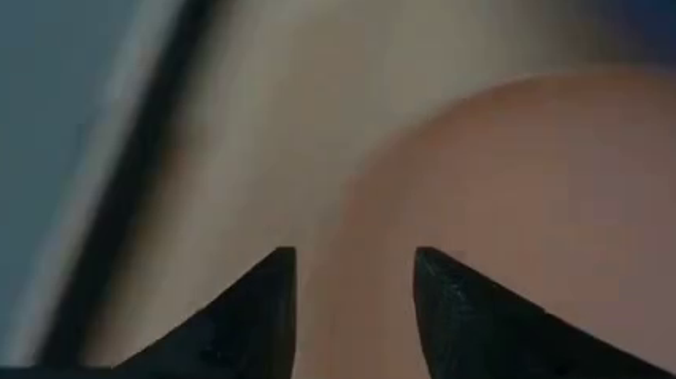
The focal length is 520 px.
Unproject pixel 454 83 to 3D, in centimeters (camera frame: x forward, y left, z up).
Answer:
(23.0, -5.1, 4.7)

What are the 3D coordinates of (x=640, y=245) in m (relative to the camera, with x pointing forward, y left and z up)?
(0.187, -0.108, -0.020)

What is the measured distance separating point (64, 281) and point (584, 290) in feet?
0.734

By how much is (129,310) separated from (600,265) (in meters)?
0.199

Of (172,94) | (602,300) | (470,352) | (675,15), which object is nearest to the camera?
(470,352)

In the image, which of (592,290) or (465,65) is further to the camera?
(465,65)

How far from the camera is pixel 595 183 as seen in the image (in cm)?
19.1

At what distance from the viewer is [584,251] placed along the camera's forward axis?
18.8cm

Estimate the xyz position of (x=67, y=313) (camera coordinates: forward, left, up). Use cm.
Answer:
(23.5, 12.7, -5.8)

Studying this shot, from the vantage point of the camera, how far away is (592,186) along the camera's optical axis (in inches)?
7.53

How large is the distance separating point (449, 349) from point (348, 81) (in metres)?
0.170

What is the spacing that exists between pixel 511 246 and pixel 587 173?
0.039 meters

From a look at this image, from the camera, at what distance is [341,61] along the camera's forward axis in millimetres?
239

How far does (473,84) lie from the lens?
0.228m

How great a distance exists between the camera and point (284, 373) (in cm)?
8.9

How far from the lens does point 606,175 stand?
7.54 inches

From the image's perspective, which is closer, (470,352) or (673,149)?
(470,352)

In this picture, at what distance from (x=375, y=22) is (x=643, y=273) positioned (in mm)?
150

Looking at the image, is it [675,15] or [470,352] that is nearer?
[470,352]

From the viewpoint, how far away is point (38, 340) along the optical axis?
0.236 meters

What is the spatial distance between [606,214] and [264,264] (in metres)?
0.145

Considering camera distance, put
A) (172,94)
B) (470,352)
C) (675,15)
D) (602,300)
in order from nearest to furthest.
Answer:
(470,352)
(602,300)
(675,15)
(172,94)

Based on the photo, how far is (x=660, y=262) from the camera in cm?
18.6
